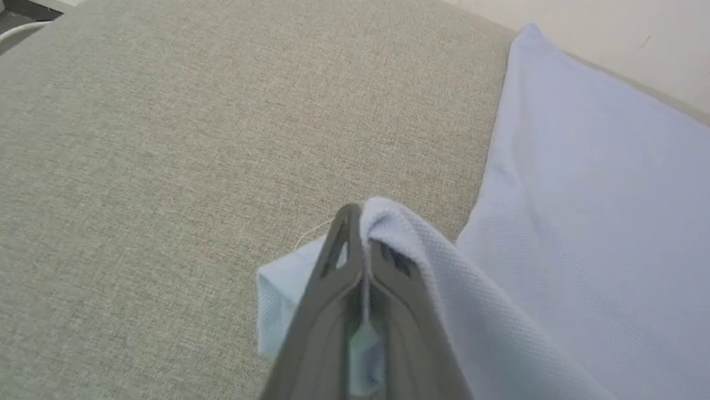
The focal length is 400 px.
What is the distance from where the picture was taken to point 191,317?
178mm

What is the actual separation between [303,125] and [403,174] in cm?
6.7

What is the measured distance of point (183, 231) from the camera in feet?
0.640

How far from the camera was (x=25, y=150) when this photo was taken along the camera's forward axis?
0.208 m

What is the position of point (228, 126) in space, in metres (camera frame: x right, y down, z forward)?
(-0.073, -0.042, 0.232)

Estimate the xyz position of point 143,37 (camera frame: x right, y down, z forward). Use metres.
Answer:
(-0.145, -0.111, 0.270)

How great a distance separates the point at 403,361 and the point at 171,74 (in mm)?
244

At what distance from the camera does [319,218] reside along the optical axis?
0.209 metres

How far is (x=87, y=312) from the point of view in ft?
0.567

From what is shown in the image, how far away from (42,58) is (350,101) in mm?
196

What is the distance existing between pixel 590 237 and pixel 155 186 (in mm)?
238

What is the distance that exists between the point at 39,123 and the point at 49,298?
0.339ft

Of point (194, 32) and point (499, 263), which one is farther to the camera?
point (194, 32)

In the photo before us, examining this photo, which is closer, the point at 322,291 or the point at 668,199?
the point at 322,291

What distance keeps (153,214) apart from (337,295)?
152 mm

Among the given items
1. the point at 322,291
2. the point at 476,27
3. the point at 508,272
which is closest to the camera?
the point at 322,291

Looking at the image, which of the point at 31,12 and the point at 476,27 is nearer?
the point at 476,27

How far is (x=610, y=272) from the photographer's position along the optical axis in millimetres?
217

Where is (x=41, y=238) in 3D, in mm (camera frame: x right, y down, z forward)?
(-139, 17, 185)

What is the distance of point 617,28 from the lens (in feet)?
1.674

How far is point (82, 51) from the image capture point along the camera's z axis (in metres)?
0.257

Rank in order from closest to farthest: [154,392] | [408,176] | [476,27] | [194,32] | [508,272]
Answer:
[154,392]
[508,272]
[408,176]
[194,32]
[476,27]

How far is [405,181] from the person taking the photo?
23.3 centimetres
